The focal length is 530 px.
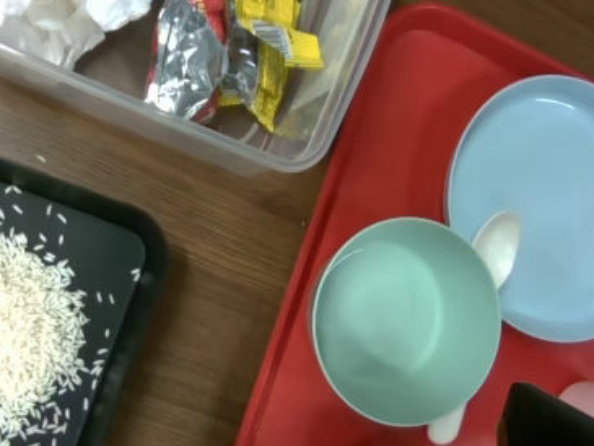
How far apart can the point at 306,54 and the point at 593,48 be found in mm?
266

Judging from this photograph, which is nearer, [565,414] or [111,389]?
[565,414]

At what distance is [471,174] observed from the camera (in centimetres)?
38.1

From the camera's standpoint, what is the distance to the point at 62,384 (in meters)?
0.29

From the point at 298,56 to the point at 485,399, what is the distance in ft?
0.87

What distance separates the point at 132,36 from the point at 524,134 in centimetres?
28.1

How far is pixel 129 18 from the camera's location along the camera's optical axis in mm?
273

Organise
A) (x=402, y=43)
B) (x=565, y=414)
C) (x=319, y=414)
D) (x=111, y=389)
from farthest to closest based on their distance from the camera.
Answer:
(x=402, y=43) → (x=319, y=414) → (x=111, y=389) → (x=565, y=414)

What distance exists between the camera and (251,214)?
33.7 cm

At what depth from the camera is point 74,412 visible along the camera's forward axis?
29.4 cm

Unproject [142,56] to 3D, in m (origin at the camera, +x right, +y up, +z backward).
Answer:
(-0.096, 0.103, -0.319)

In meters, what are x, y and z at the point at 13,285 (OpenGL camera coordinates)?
(-0.162, -0.036, -0.287)

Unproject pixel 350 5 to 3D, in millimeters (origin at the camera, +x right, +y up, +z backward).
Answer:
(29, 119, -292)

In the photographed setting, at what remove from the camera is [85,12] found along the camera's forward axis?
0.27m

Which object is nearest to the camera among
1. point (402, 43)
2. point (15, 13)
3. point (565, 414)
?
point (565, 414)

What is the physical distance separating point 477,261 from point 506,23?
194mm

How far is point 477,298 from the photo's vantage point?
33.7cm

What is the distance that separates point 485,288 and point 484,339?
0.03 meters

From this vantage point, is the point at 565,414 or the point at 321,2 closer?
the point at 565,414

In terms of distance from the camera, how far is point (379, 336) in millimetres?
352

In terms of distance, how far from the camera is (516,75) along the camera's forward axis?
0.40 meters

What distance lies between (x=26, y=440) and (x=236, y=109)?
23.1 cm

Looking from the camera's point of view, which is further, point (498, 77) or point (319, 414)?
point (498, 77)
